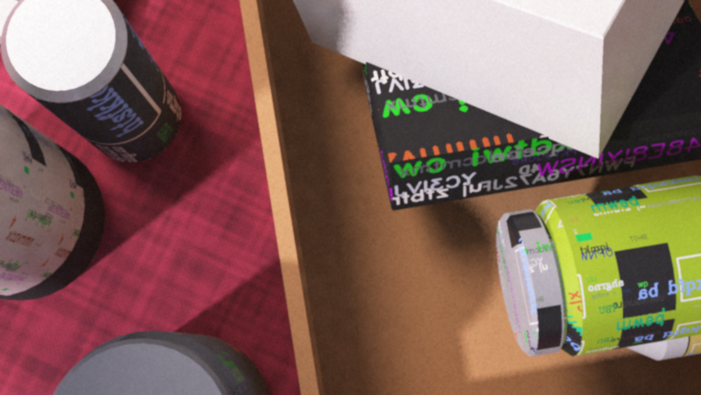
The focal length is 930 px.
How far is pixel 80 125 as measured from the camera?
0.427m

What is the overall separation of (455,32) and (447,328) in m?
0.172

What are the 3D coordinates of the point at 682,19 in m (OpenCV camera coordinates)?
(0.169, -0.090, 0.474)

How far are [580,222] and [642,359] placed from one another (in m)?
0.140

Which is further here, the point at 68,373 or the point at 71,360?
the point at 71,360

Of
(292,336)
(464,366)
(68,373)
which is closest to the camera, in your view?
(68,373)

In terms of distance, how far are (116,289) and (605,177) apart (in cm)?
27.3

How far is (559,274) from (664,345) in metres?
0.102

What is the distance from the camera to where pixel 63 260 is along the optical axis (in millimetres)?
464

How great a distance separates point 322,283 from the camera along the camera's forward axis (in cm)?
50.1

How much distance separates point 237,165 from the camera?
51.4cm

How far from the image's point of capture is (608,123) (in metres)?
0.414

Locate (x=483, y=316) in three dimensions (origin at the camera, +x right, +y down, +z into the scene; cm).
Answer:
(7.1, 6.3, 49.8)

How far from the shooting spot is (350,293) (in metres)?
0.500

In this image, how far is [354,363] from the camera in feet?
1.621

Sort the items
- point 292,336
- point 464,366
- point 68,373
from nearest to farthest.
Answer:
point 68,373, point 292,336, point 464,366

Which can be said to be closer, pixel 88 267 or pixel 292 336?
pixel 292 336

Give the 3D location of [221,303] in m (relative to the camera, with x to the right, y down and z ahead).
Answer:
(-0.069, 0.057, 0.502)

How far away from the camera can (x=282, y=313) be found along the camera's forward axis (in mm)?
501

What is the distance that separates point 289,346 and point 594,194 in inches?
7.25

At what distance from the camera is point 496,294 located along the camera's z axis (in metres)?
0.500

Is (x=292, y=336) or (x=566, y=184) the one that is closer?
(x=292, y=336)

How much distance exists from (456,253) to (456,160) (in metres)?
0.079
